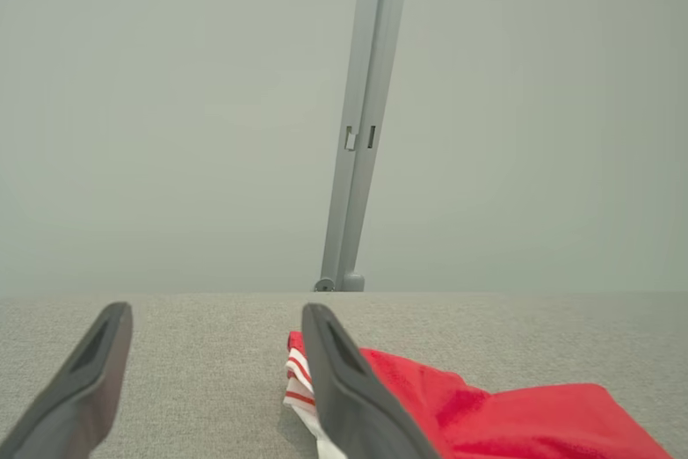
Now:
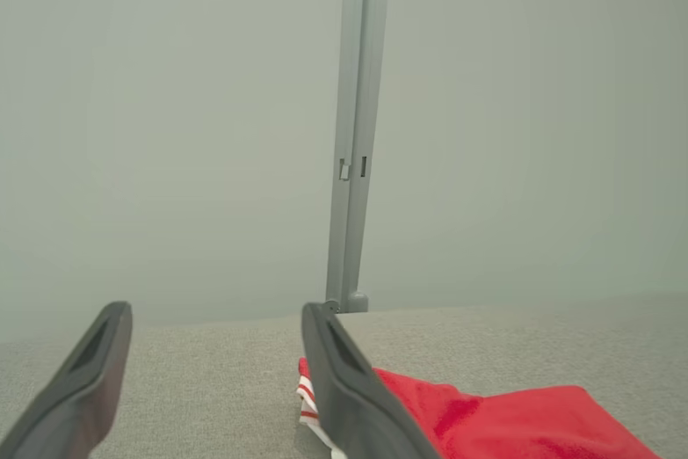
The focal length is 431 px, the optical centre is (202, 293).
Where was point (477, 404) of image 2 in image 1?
[484, 398]
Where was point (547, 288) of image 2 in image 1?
[551, 281]
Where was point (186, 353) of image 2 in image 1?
[164, 323]
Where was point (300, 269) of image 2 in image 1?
[296, 244]
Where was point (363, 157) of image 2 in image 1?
[372, 127]
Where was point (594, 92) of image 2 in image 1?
[622, 74]
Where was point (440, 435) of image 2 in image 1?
[443, 427]
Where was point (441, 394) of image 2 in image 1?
[445, 382]
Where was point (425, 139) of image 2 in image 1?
[440, 111]
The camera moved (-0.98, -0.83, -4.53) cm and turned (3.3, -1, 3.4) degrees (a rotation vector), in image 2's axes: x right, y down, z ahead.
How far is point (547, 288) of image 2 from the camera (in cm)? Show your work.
In image 1: (551, 281)
Lens distortion: too large to triangulate
Estimated depth ≈ 85.3 cm
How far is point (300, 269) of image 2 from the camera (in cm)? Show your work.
In image 1: (296, 244)
Lens distortion: small
Without the rotation = (296, 244) rotated by (-3.3, 1, -3.4) degrees = (301, 263)
Shift in y = 263 - 269 = -6 px, too small to triangulate
Estimated depth ≈ 80.7 cm
